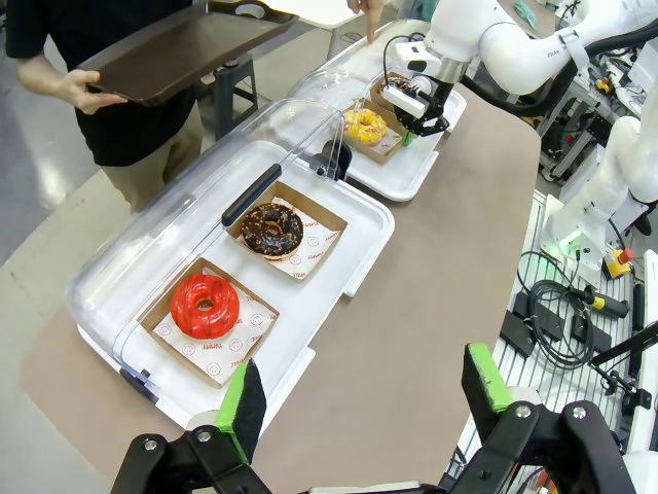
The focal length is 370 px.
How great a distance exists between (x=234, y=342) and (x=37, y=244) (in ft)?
5.02

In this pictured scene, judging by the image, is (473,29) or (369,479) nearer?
(369,479)

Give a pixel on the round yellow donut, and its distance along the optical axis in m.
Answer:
(364, 125), 0.717 m

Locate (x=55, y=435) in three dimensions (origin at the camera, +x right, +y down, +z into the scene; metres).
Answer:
(-1.040, 0.701, 1.023)

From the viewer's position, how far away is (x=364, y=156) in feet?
2.29

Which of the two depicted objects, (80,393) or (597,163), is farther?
(597,163)

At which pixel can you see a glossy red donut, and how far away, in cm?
(205, 306), 47.7 cm

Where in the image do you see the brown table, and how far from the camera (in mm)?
(410,310), 560 mm

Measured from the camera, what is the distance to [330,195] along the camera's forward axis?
0.63 metres

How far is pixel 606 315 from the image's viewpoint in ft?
2.62

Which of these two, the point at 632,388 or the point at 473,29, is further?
the point at 632,388

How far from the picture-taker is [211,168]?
421mm

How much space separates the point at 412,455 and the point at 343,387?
0.14 m

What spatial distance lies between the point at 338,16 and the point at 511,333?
1.10m

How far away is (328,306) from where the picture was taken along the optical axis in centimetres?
52.6

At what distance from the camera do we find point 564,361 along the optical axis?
2.261 feet

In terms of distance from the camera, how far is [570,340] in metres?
0.75

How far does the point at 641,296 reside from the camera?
2.734 feet

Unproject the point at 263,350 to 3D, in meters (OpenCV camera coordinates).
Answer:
(-0.085, 0.131, 0.482)

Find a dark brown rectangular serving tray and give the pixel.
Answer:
(175,51)

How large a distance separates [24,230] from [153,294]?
1.53 m

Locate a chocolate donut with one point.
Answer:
(271, 227)
